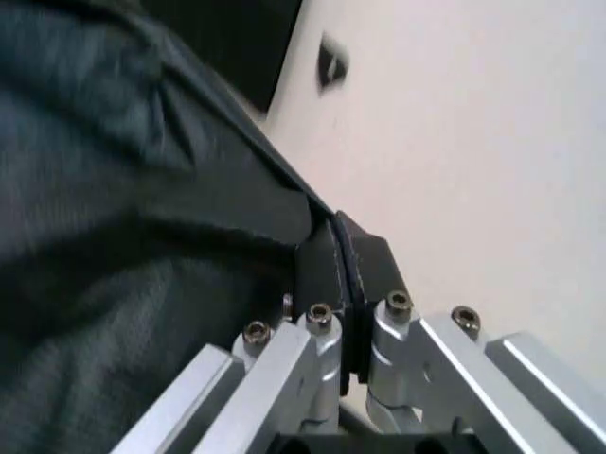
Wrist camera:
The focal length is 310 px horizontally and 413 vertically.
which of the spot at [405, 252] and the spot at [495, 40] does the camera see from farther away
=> the spot at [405, 252]
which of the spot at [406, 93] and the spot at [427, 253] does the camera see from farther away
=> the spot at [427, 253]
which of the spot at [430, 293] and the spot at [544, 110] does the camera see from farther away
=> the spot at [430, 293]
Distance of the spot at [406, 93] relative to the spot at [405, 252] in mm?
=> 170 millimeters
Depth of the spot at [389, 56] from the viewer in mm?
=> 367 millimeters
